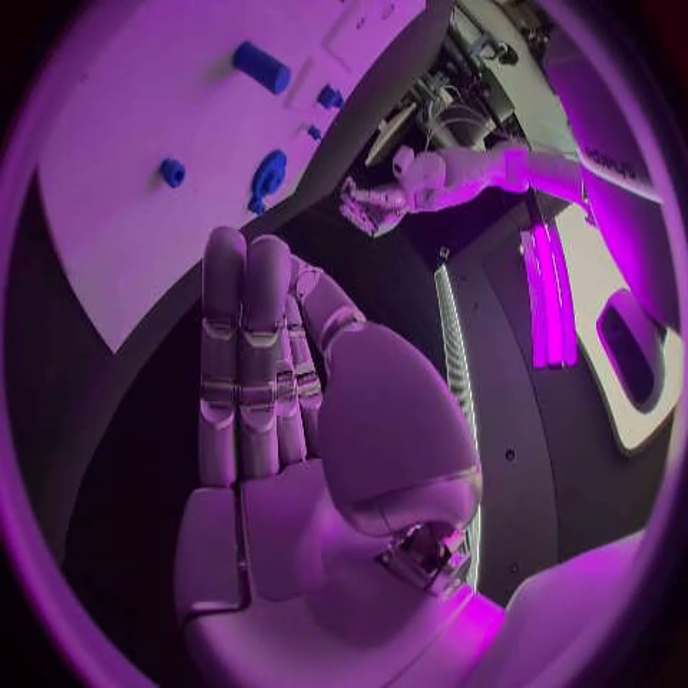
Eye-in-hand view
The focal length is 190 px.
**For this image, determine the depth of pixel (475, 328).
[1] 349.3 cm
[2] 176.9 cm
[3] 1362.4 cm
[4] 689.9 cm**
2

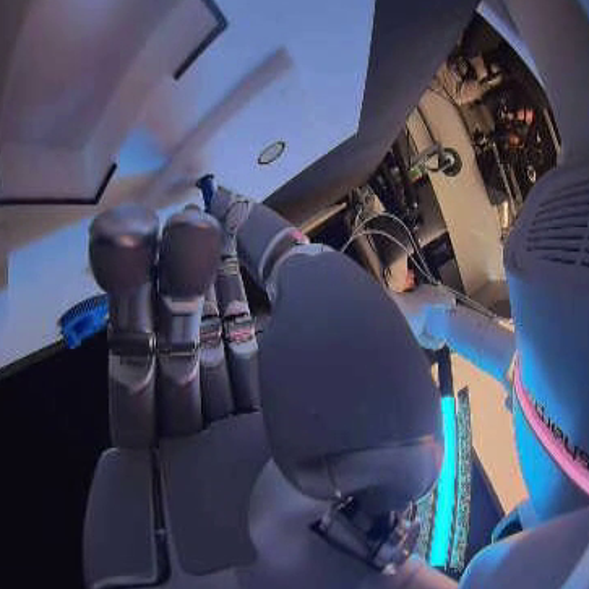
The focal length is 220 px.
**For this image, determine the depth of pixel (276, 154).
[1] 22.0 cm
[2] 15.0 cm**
2

